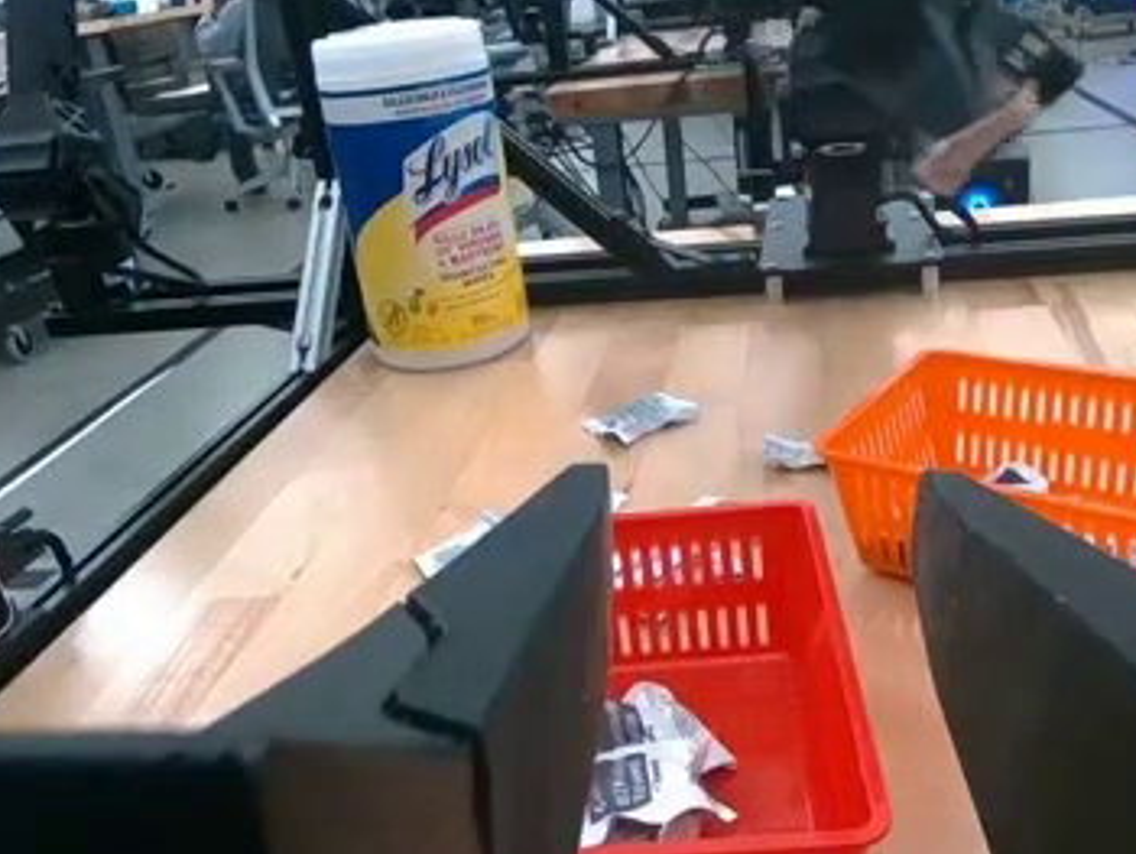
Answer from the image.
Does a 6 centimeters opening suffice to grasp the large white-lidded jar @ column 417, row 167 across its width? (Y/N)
N

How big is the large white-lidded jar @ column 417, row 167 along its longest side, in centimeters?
22.5 centimeters

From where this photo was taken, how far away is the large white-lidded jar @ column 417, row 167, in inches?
26.1 inches

